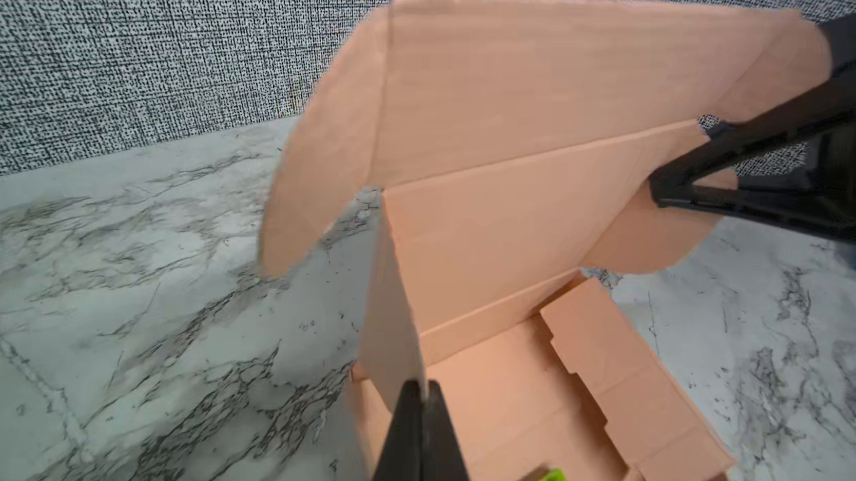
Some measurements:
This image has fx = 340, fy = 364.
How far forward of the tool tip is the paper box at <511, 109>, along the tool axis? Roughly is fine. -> 27 mm
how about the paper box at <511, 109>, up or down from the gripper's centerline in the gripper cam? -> up
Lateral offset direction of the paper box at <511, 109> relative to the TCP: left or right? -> right
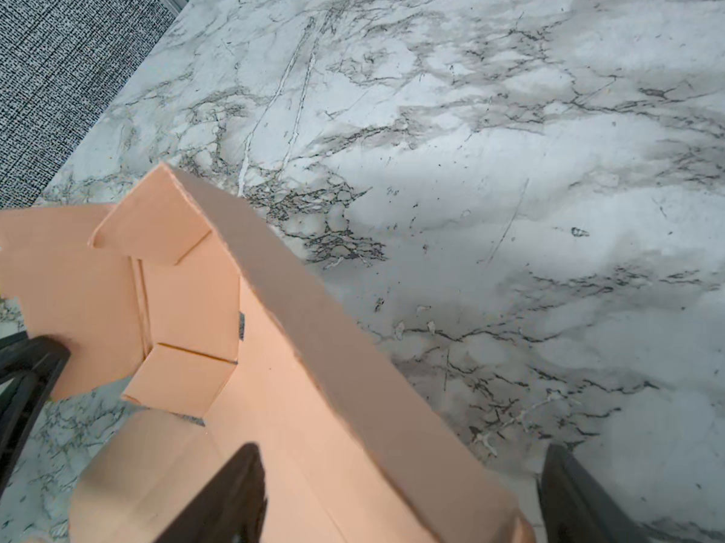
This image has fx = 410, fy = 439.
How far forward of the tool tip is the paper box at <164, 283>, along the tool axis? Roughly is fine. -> 94 mm
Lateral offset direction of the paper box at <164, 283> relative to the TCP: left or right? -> left
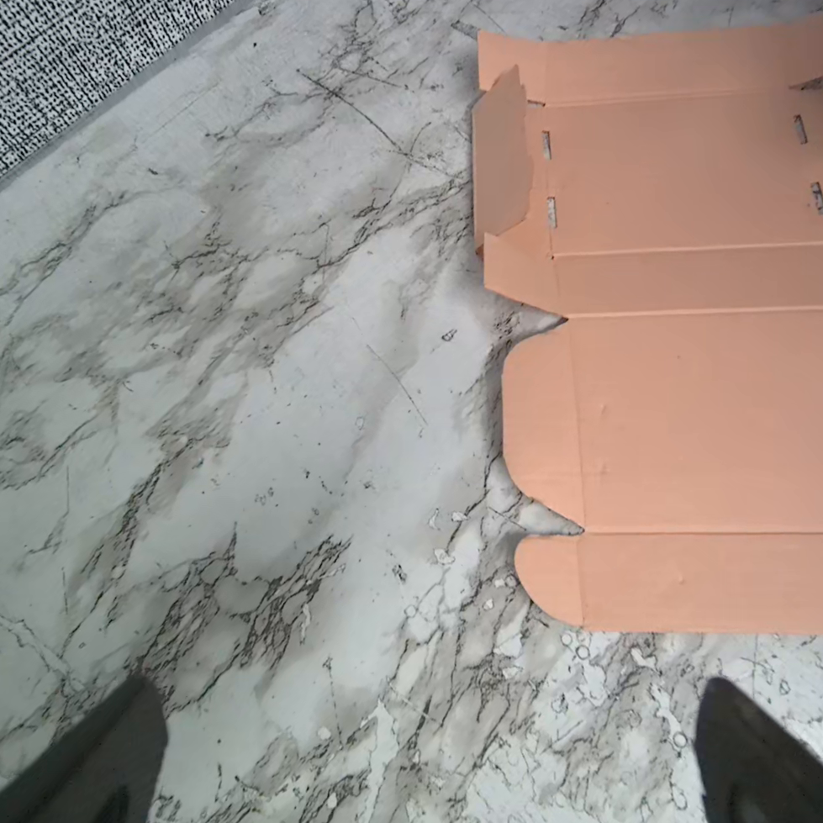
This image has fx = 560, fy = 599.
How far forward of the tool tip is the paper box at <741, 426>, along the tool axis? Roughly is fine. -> 172 mm
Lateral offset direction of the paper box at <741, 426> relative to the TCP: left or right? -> right
